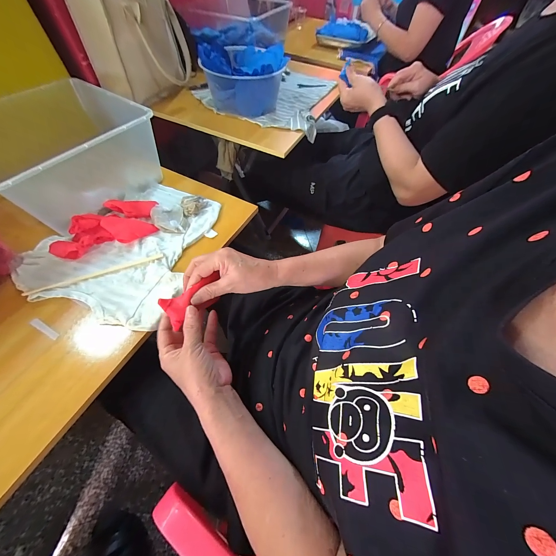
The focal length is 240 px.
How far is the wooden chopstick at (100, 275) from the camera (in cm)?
42.2
